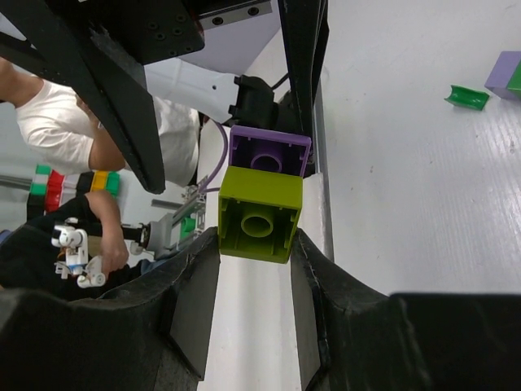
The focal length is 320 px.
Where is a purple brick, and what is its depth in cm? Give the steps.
Position in the image: (261, 150)
Opposite edges: (230, 145), (308, 156)
Span in the image = sqrt((308 - 230)^2 + (156 - 145)^2) = 79 px
Physical span ≈ 3.1 cm
Distance from the camera = focal length * physical span / span in the image = 320 * 3.1 / 79 = 12.6 cm
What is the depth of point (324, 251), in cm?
46.3
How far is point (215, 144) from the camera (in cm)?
97.6
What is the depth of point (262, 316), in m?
0.594
